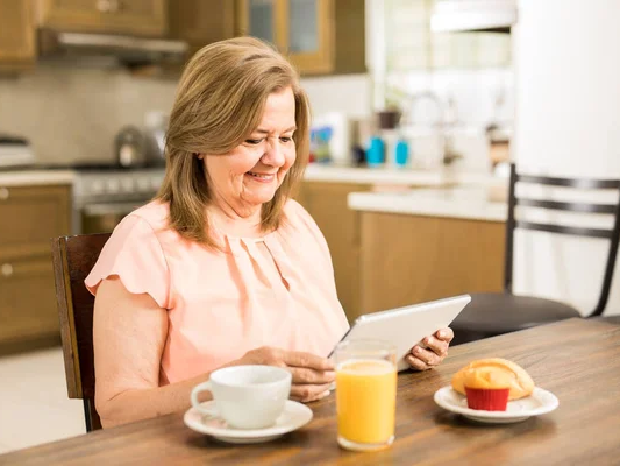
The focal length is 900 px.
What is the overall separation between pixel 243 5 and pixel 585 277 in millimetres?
3119

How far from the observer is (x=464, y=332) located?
244cm

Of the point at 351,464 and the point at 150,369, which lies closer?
the point at 351,464

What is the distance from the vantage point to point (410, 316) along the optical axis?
1211 millimetres

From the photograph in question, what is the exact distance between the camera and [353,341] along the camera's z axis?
1.03 metres

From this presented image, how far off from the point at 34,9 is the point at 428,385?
384cm

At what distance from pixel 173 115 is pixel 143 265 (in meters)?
0.28

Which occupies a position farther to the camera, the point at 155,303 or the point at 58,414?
the point at 58,414

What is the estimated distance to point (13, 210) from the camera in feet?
14.2

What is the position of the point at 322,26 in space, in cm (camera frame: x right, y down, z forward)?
(7, -114, 497)

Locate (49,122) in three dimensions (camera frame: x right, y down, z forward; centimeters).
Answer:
(-148, -63, 512)

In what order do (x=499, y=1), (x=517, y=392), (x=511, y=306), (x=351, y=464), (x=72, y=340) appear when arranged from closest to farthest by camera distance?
(x=351, y=464) → (x=517, y=392) → (x=72, y=340) → (x=511, y=306) → (x=499, y=1)

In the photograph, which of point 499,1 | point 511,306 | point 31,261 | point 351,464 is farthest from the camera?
point 31,261

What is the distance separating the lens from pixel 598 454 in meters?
1.02

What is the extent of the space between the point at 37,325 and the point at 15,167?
81 centimetres

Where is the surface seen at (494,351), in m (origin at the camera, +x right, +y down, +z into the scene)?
(0.31, 0.20, 1.52)

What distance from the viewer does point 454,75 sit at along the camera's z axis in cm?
578

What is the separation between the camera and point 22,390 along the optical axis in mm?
3747

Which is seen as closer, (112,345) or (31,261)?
(112,345)

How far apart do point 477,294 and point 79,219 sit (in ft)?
8.00

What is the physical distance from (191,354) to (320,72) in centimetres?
382

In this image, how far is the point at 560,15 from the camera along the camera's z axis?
304cm

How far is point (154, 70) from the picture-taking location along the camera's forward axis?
17.2 feet
